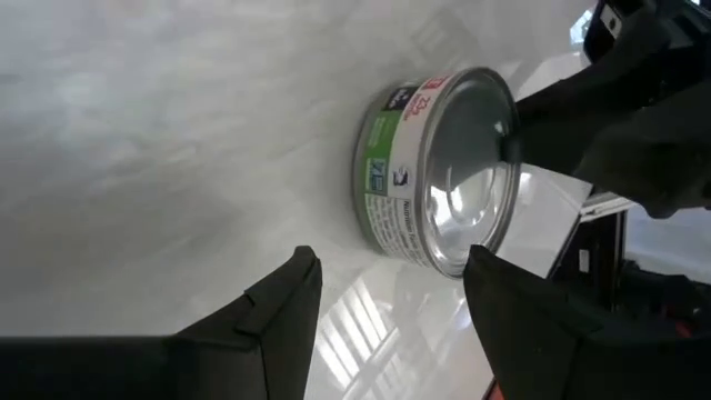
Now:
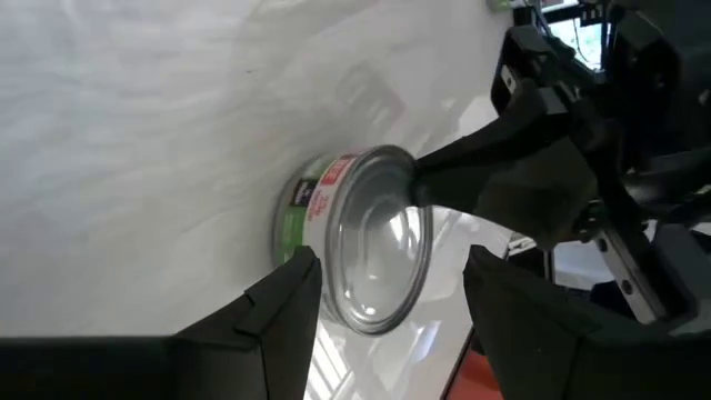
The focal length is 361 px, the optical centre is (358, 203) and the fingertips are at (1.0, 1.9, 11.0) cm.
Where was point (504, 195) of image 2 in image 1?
[609, 153]
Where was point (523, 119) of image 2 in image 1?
[637, 55]
